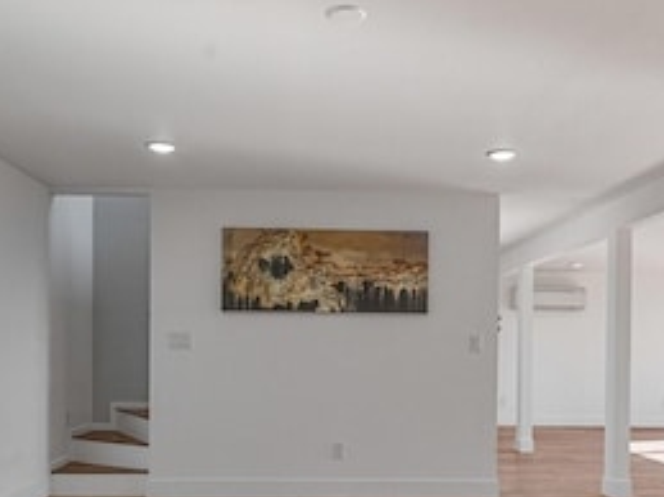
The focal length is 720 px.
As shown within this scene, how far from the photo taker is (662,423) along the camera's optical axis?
1114cm

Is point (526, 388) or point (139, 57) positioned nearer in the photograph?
point (139, 57)

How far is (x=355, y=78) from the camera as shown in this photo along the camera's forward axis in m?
3.40

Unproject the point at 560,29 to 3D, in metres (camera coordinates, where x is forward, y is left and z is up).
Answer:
(2.89, -0.87, 0.81)

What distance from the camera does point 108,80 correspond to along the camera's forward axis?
11.4 ft

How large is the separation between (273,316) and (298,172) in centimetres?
121

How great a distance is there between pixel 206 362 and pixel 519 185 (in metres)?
2.82

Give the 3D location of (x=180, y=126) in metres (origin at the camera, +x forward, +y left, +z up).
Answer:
(4.19, 0.85, 0.65)

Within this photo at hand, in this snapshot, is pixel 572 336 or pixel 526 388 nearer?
pixel 526 388

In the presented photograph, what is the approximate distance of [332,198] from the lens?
5.90 m

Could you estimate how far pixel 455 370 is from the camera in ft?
18.8

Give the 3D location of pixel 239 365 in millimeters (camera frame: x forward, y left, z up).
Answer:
(5697, 742, -962)

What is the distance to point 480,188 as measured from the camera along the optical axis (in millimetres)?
5706

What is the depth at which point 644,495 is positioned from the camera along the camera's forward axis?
19.3ft

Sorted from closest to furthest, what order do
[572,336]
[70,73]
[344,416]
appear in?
[70,73] < [344,416] < [572,336]

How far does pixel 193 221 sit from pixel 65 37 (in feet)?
9.57

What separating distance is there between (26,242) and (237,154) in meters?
1.88

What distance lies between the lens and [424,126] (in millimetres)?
4128

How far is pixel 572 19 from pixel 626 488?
441cm

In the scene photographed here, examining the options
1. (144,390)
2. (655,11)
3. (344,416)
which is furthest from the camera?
(144,390)

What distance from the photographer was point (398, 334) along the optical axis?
5.77 meters

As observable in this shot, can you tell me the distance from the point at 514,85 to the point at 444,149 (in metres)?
1.13

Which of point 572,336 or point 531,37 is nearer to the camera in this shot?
point 531,37
